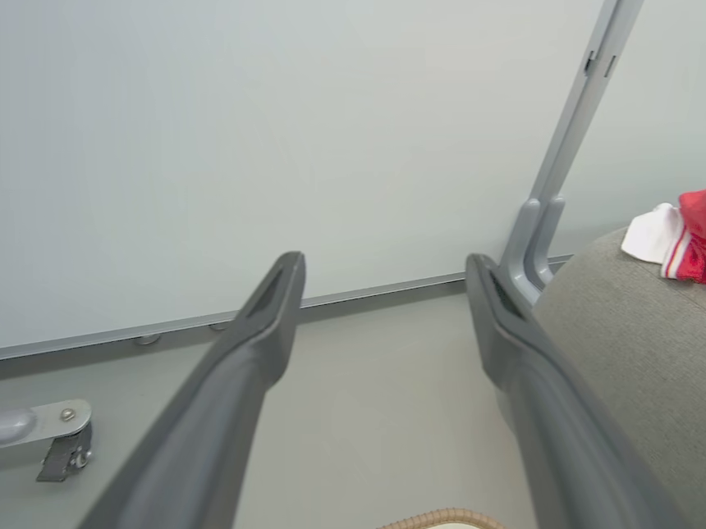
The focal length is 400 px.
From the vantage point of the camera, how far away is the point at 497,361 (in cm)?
8.6

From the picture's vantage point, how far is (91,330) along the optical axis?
22.36 inches

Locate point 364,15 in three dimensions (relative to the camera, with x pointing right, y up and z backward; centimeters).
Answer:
(1.4, 28.6, -43.9)

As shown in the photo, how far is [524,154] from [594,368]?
38.1 cm

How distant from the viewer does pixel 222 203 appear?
52.1 centimetres

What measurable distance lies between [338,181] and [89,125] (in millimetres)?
297

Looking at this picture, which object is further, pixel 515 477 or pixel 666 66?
pixel 666 66

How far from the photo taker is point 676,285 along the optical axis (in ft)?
1.284

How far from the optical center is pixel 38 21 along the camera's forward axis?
0.346 m

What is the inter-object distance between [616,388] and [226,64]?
1.814 feet

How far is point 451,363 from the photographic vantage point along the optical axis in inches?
27.74

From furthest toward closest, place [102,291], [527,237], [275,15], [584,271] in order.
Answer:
[527,237] > [102,291] > [584,271] > [275,15]

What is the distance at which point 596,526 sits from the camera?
53 millimetres

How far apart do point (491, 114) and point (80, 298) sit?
0.632 meters

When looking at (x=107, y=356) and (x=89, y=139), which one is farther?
(x=107, y=356)

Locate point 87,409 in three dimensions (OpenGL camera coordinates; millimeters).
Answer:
(-315, -173, -491)

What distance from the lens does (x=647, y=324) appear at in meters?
0.397

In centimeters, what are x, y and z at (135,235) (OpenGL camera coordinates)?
(-26.8, 3.7, -50.5)

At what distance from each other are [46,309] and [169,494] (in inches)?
23.28

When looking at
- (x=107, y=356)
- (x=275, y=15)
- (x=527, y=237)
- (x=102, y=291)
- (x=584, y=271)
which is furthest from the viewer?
(x=527, y=237)

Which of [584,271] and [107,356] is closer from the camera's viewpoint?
[584,271]

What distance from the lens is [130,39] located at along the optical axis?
380 millimetres

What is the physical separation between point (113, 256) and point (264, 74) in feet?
0.967
